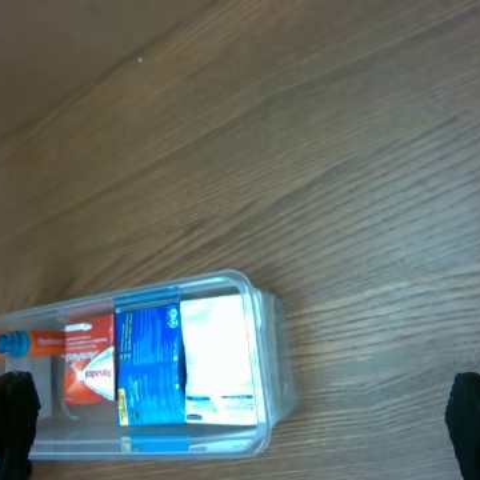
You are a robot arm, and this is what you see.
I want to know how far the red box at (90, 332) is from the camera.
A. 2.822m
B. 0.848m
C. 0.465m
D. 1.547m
C.
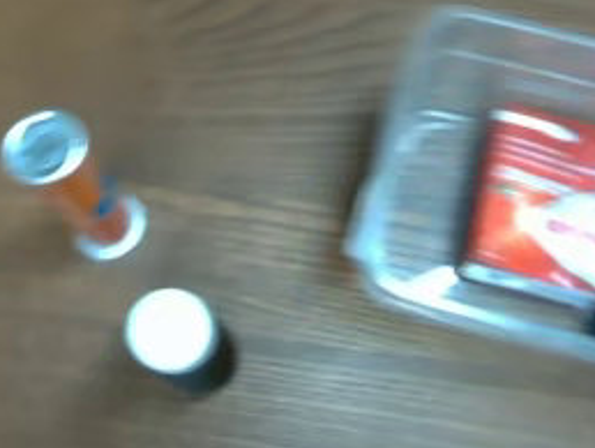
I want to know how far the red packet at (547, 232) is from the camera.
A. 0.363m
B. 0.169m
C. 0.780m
A.
